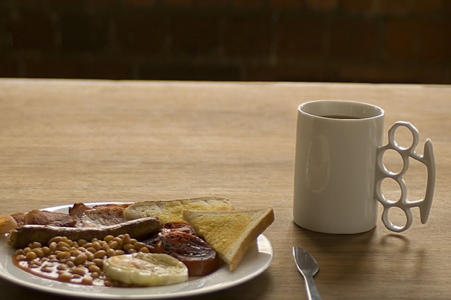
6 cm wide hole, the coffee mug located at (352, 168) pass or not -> no
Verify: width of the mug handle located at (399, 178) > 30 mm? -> yes
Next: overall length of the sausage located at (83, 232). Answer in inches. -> 5.0 in
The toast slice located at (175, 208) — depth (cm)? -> 99.9 cm
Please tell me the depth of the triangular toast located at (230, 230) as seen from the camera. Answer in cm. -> 93.0 cm
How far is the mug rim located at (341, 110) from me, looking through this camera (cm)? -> 103.8 cm
